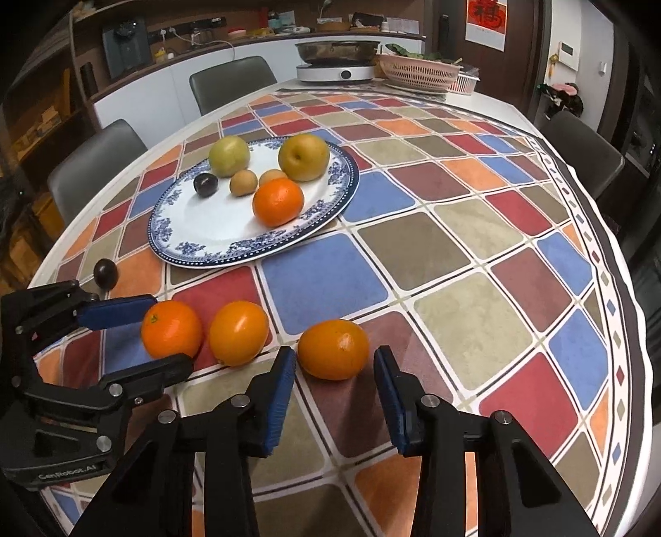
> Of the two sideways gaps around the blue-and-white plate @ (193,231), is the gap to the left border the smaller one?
yes
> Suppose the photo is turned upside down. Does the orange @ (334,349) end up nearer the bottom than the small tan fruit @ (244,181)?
no
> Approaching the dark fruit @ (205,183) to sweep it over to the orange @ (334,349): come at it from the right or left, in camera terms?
left
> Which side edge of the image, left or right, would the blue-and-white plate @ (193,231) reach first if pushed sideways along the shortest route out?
left
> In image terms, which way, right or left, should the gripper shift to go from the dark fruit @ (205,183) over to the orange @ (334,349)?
right
